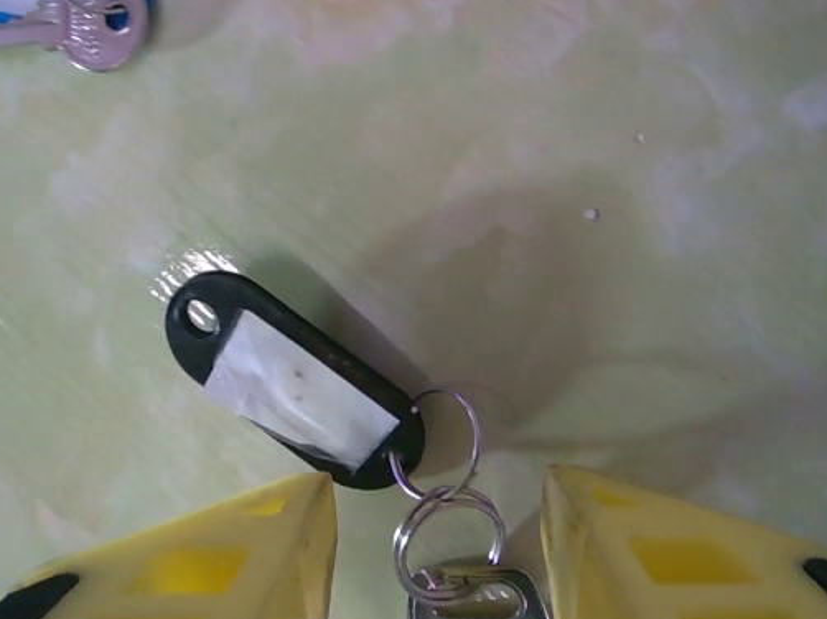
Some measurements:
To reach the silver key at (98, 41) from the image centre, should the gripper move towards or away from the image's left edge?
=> Towards.
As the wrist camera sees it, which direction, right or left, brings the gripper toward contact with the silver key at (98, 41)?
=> Left.
